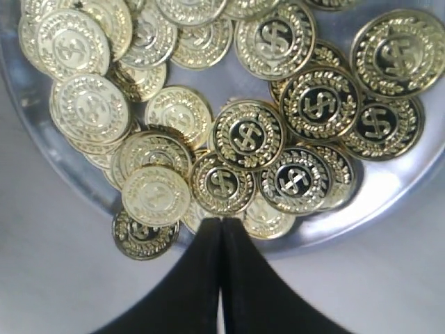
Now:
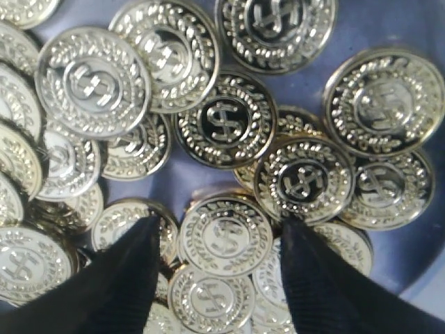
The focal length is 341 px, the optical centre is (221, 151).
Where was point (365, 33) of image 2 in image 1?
out of view
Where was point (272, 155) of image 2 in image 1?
[301, 76]
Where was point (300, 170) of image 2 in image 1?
[319, 94]
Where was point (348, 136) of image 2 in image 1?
[364, 75]
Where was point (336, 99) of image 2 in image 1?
[363, 42]
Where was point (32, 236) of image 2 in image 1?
[108, 87]
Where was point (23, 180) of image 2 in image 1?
[115, 43]
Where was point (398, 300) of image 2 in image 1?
on the gripper
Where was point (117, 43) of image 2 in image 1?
out of view
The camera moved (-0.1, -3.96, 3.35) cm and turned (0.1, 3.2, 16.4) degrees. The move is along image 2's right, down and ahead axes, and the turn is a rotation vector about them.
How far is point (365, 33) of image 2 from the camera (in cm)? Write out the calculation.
Match in image 1: out of view, so can't triangulate
Depth ~ 9.8 cm
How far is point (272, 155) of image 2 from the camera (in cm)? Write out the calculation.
Match in image 1: (301, 76)
Lens distortion: small
With the camera's turn undone = (301, 76) rotated by (-0.1, -3.2, -16.4) degrees = (257, 61)
Shift in y = 61 - 155 = -94 px
Pixels from centre = 61 - 151 = -90 px
Depth = (focal length * move down - pixels from centre * move ahead) / shift = (341 * (-3.96) - (-90) * 3.35) / (-94) = (-1350.36 - (-301.5)) / (-94) = -1048.86 / (-94) = 11.2 cm
